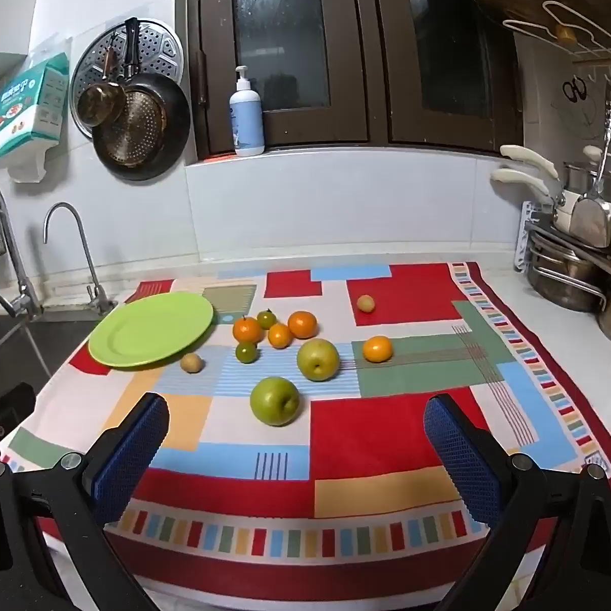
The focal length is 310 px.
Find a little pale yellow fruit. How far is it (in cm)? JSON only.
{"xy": [365, 303], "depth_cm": 48.8}
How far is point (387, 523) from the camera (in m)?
0.197
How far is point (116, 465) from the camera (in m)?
0.067
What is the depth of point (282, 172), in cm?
56.0
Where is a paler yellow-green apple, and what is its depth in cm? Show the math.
Position in the image: (317, 359)
Endpoints: (296, 360), (340, 360)
Size in pixels = 340 - 296 = 44 px
Real size ≈ 5.0 cm
Distance = focal length · real size / size in pixels = 310 · 5.0 / 44 = 35.2 cm
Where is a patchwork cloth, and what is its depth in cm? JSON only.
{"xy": [343, 460], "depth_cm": 26.2}
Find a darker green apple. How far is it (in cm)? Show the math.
Position in the image: (274, 400)
Endpoints: (249, 401), (301, 401)
Size in pixels = 301 - 249 = 52 px
Real size ≈ 5.1 cm
Distance = focal length · real size / size in pixels = 310 · 5.1 / 52 = 30.4 cm
